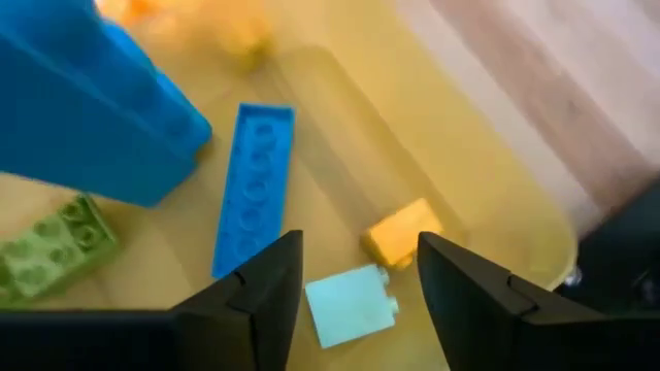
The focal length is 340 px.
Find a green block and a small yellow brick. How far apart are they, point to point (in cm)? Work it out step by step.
Green block: pixel (67, 245), depth ≈ 16.8 cm
Small yellow brick: pixel (390, 237), depth ≈ 16.1 cm
Offset in the image plane ≈ 16.1 cm
Depth offset = 16.8 − 16.1 = 0.7 cm
Total distance = √(offset in the image plane² + depth offset²) = √(16.1² + 0.7²) = 16.1 cm
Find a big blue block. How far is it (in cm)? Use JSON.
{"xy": [104, 130], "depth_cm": 12.1}
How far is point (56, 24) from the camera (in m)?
0.087
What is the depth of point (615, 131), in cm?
20.8
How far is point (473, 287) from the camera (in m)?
0.071
